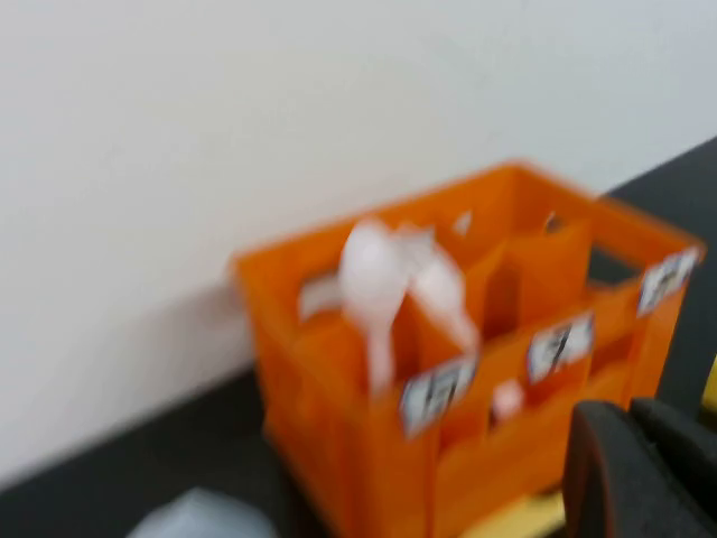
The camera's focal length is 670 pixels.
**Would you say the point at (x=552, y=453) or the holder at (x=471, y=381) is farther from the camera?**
point at (x=552, y=453)

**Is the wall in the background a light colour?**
Yes, the wall in the background is white or very pale.

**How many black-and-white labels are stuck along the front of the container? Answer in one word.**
Three

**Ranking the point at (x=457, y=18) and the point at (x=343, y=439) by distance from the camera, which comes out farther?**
point at (x=457, y=18)

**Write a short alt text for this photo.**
A blurry view of an orange divided organizer holding white plastic utensils on a dark surface against a white wall.

